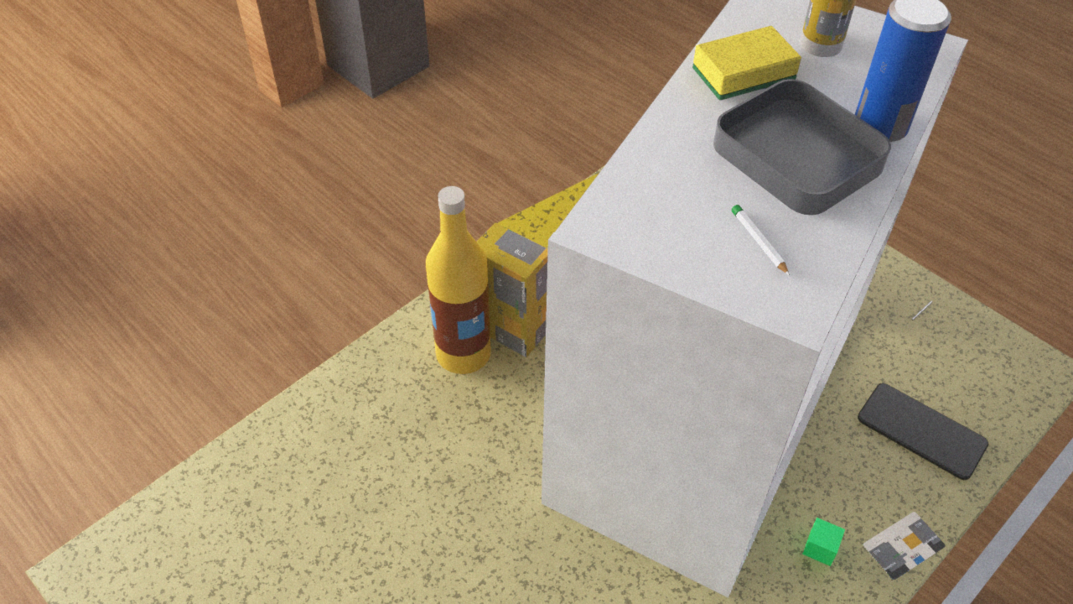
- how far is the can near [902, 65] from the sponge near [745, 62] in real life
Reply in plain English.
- From the sponge near [745, 62] to the can near [902, 65] it is 159 millimetres.
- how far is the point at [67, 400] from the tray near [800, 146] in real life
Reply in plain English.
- From the tray near [800, 146] to the point at [67, 400] it is 1738 millimetres.
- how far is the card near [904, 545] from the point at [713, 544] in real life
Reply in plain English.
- From the point at [713, 544] to the card near [904, 545] it is 275 millimetres.
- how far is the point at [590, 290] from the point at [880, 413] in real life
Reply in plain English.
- From the point at [880, 413] to the point at [590, 290] it is 609 millimetres.
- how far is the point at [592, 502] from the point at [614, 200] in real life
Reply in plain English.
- From the point at [614, 200] to the point at [592, 502] it is 420 millimetres.
